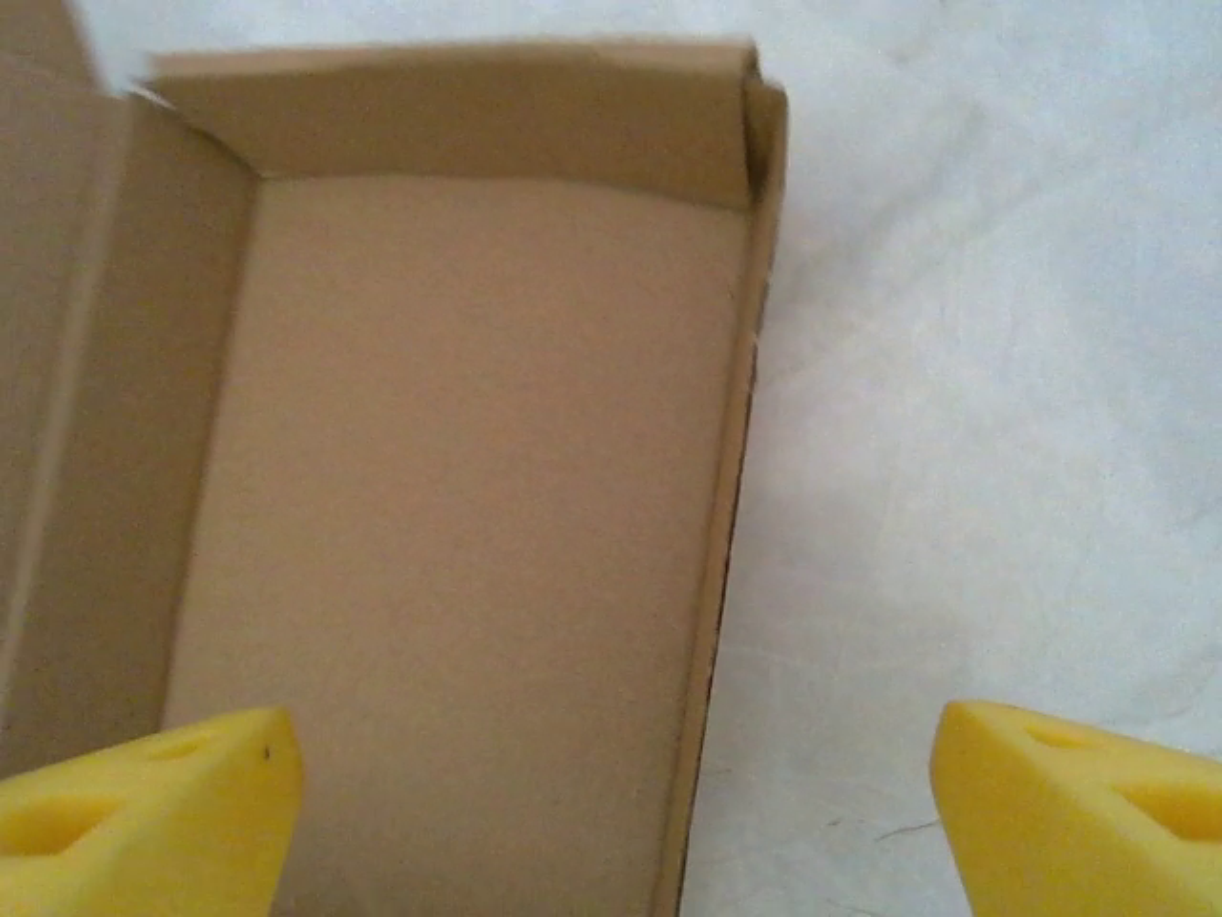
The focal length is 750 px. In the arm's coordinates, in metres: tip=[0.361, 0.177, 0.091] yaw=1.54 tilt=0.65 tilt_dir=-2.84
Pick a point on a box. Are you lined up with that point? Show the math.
Box: at (379, 339)
Going straight down, the gripper lands at: (695, 671)
Offset right in the image ≈ -0.080 m
Offset up in the image ≈ 0.082 m
Image right, in the arm's axes = (cos(yaw), sin(yaw)) = (cos(1.54), sin(1.54)) = (0.031, 1.000)
Image up, in the arm's axes = (-sin(yaw), cos(yaw)) = (-1.000, 0.031)
Move = offset right × image right + offset up × image up = -0.080 × (0.031, 1.000) + 0.082 × (-1.000, 0.031) = (-0.084, -0.077) m
New position = tip + move = (0.361, 0.177) + (-0.084, -0.077) = (0.277, 0.100) m
Distance to move = √((-0.084)² + (-0.077)²) = 0.114 m
Lined up (within 0.02 m)? 0.114 ≥ 0.02, so no
